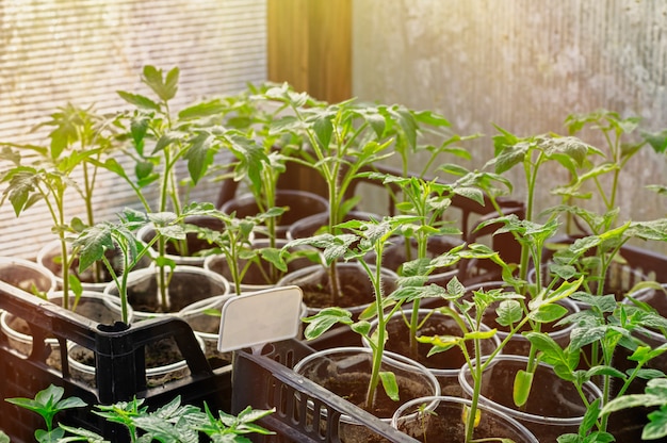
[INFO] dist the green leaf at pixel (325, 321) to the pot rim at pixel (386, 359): 0.071 m
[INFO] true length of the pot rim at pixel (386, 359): 0.095 m
